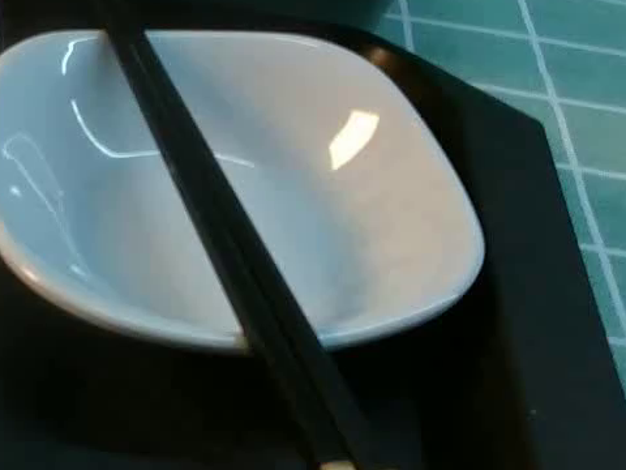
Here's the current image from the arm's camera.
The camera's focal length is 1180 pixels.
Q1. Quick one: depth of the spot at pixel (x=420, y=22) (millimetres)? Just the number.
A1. 443

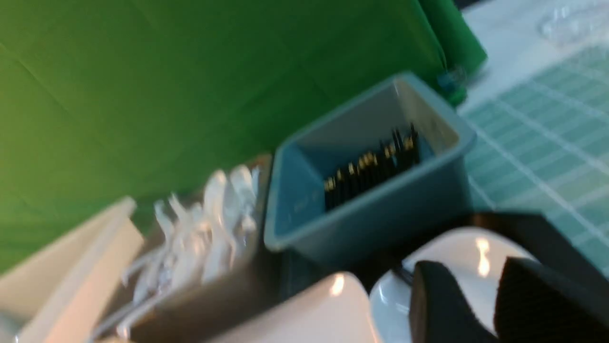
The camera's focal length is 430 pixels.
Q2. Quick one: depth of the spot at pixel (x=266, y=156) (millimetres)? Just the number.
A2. 642

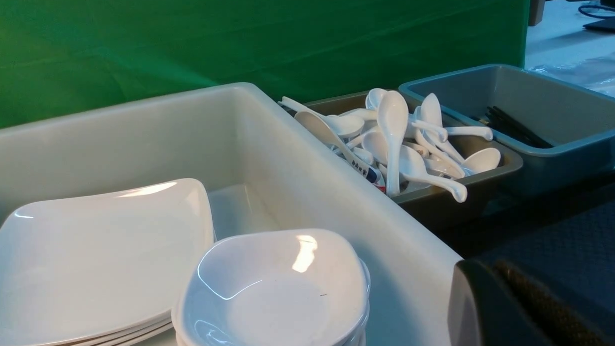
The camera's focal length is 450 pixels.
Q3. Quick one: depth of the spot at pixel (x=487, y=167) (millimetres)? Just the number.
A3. 533

